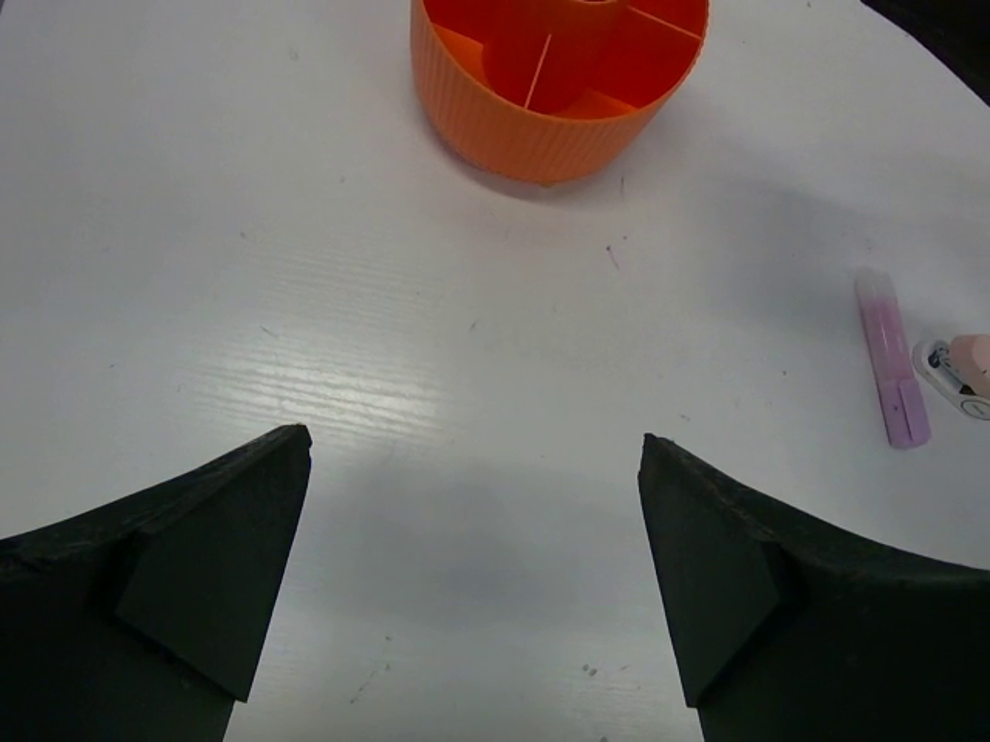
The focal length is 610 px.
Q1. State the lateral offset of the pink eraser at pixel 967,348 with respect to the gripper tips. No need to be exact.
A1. For the pink eraser at pixel 967,348: 30 centimetres to the right.

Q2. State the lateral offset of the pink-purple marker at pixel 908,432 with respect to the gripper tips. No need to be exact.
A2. For the pink-purple marker at pixel 908,432: 27 centimetres to the right.

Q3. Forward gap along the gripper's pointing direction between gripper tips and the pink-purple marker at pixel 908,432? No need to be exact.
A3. That'd be 14 centimetres.

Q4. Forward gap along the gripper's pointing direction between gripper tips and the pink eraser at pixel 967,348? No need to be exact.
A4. 17 centimetres ahead.

